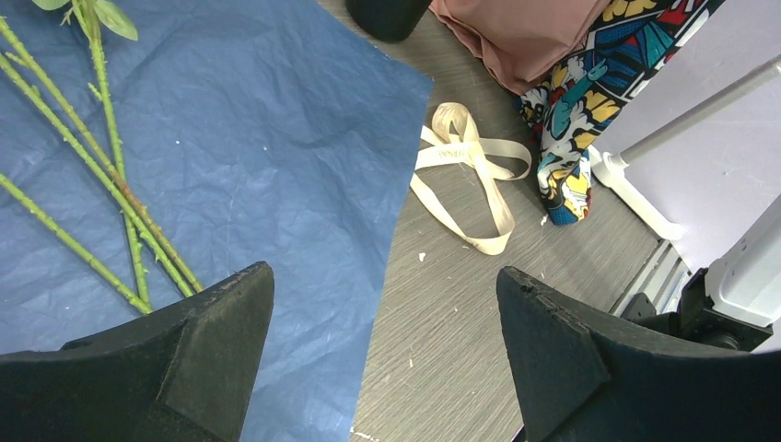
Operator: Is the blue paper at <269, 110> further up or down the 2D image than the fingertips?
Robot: Up
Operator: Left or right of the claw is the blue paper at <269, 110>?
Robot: Left
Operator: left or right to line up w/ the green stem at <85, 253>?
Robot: Left
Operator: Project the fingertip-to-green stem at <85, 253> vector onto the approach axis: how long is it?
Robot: About 6 cm
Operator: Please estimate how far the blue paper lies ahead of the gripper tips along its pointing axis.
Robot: About 24 cm
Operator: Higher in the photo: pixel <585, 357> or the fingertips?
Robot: The fingertips
